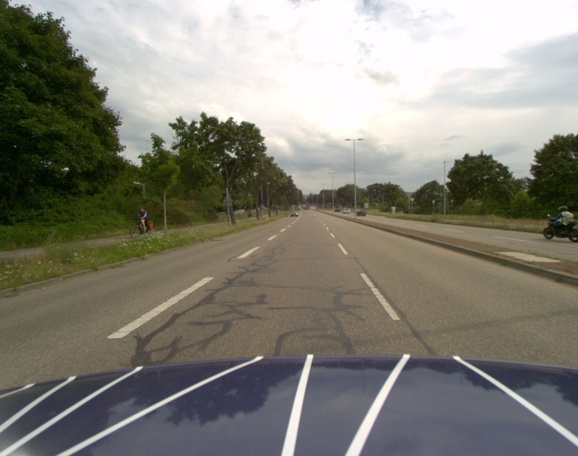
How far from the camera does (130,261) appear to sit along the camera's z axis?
33.8ft

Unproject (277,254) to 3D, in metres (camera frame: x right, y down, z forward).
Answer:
(-0.37, 1.00, 11.11)

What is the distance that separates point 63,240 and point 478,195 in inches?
2270

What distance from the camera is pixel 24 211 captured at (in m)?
15.4

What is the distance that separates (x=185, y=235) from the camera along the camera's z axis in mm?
17424

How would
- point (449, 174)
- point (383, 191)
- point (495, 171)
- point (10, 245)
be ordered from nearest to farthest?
point (10, 245) < point (495, 171) < point (449, 174) < point (383, 191)

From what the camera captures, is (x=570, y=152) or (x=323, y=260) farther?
(x=570, y=152)

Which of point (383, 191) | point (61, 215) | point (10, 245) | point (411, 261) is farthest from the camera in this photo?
point (383, 191)

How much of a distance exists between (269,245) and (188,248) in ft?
12.3

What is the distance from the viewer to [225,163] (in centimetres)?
2618

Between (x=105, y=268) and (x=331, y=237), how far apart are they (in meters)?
11.5

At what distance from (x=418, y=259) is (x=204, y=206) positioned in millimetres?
31504

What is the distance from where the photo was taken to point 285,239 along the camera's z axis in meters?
16.9

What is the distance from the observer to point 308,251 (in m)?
11.4

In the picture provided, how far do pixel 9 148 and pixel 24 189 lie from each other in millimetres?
8836

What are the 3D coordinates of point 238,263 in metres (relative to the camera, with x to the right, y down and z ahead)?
(-1.60, 1.15, 9.63)

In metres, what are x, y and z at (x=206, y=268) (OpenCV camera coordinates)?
(-2.50, 1.23, 9.16)

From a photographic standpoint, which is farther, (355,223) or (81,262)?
(355,223)

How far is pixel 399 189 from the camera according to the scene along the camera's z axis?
65.9m

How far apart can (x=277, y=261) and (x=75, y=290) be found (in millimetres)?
5235

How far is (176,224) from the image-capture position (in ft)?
91.3

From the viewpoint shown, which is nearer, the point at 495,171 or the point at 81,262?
the point at 81,262

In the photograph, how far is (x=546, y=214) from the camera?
201 ft
